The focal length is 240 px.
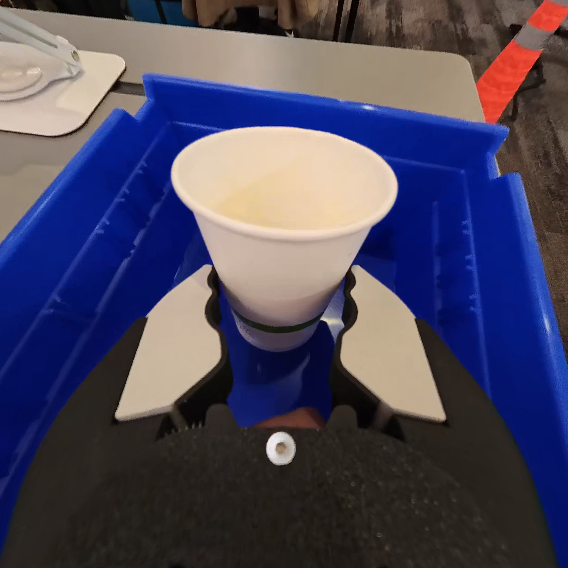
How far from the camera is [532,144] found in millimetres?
1341

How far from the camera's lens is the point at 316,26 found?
1835 mm

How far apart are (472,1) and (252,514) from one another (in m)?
3.555

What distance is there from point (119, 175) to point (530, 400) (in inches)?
8.36

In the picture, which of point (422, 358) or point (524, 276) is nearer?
point (422, 358)

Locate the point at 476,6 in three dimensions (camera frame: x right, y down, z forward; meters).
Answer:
(1.621, -2.341, 2.007)

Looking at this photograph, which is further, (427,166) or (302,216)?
(427,166)

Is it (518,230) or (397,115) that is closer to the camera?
(518,230)

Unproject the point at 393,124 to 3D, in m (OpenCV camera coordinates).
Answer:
(0.064, -0.093, 0.139)

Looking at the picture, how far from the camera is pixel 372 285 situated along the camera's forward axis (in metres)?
0.107

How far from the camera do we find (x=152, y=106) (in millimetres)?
147

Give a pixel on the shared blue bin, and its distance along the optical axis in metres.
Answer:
(92, 233), 0.126 metres

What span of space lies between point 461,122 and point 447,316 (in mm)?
109

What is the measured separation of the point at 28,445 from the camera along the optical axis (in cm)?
11.2

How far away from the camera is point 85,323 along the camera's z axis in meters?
0.130

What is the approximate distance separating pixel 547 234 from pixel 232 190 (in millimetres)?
1601

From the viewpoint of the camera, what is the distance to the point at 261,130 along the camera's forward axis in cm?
11.1

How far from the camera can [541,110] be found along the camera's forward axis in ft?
4.801
